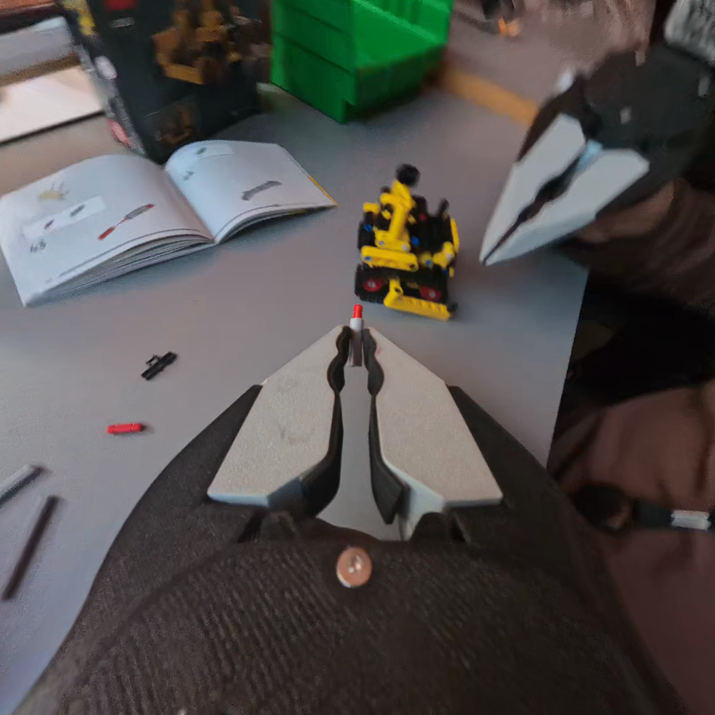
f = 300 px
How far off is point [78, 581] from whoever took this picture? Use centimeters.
13.1 cm
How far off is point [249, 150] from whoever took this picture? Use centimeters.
28.0 cm
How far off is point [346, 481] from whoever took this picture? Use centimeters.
17.0 cm
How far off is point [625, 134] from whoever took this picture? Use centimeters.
18.3 cm
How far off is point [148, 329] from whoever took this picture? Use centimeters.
19.2 cm
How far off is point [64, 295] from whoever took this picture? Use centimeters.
19.3 cm
